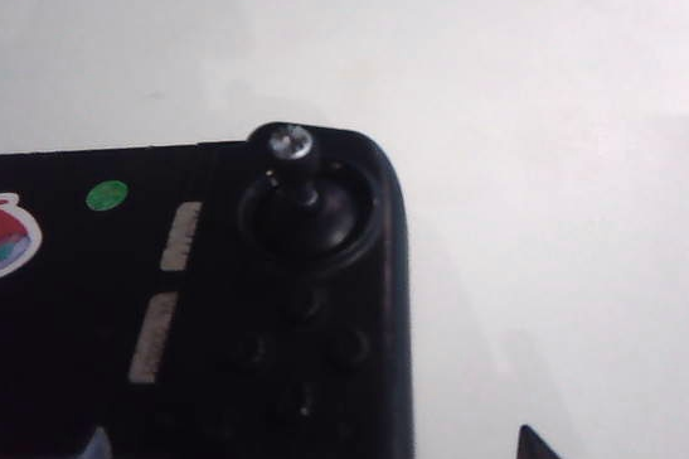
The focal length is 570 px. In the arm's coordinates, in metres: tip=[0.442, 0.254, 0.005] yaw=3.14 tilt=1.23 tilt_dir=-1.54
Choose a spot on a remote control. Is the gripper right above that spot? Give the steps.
Remote control: pixel (198, 302)
Where the gripper would land: (310, 432)
Gap right in the picture ≈ -0.024 m
Gap up in the picture ≈ 0.026 m
Picture right, in the arm's axes = (cos(yaw), sin(yaw)) = (cos(3.14), sin(3.14)) = (-1.000, 0.002)
Picture up, in the arm's axes = (-sin(yaw), cos(yaw)) = (-0.002, -1.000)
Move = gap right × picture right + gap up × picture up = -0.024 × (-1.000, 0.002) + 0.026 × (-0.002, -1.000) = (0.024, -0.026) m
Target = tip + move = (0.442, 0.254) + (0.024, -0.026) = (0.466, 0.228) m
Length of the move = √(0.024² + (-0.026)²) = 0.035 m
Lined up (within 0.02 m)? 0.035 ≥ 0.02, so no
